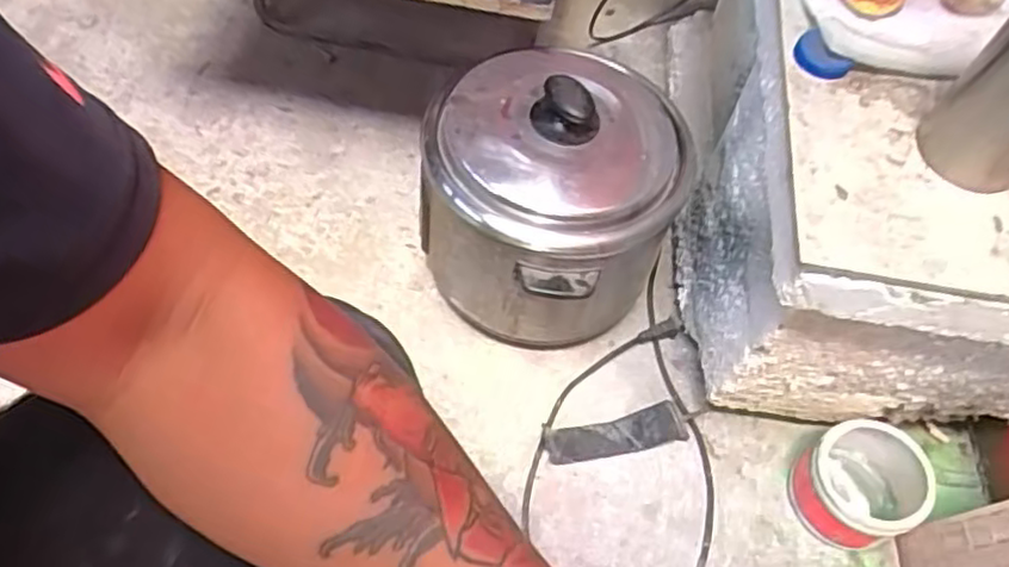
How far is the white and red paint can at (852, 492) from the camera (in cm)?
72.3
